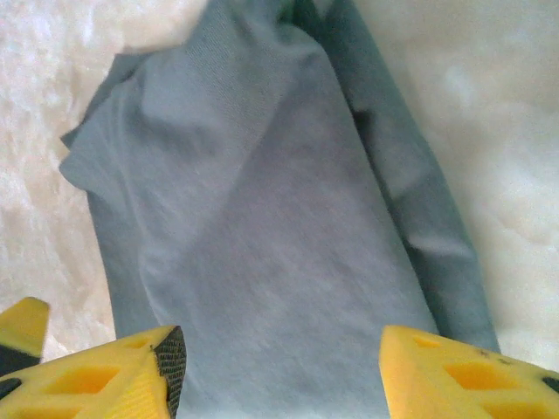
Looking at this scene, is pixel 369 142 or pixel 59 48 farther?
pixel 59 48

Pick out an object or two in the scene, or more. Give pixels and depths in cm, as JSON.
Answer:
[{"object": "rumpled cloth", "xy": [279, 245], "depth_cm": 14.3}]

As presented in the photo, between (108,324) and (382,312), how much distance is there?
267mm

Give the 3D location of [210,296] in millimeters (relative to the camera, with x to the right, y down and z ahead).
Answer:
(-34, 41, 169)

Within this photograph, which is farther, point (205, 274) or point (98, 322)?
point (98, 322)

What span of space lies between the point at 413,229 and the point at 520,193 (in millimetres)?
47

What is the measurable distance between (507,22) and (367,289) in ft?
0.370

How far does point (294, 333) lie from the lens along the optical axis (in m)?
0.148

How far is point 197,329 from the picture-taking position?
175 mm

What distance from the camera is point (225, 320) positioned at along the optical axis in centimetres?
16.5

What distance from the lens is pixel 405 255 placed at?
0.120 meters

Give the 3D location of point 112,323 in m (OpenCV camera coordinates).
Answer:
(-0.147, 0.097, 0.300)

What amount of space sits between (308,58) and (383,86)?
28 mm

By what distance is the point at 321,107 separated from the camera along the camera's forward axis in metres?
0.121

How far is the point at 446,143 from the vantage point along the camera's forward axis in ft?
0.471

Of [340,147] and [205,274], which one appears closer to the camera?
[340,147]

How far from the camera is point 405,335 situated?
82 millimetres

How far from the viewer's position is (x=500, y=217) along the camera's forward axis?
0.449ft
